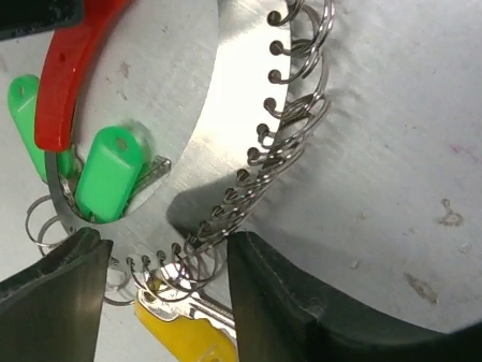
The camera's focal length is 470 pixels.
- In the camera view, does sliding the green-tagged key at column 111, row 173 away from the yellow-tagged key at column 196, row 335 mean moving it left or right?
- left
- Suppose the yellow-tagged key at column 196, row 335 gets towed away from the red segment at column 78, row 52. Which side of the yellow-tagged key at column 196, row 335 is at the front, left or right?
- right
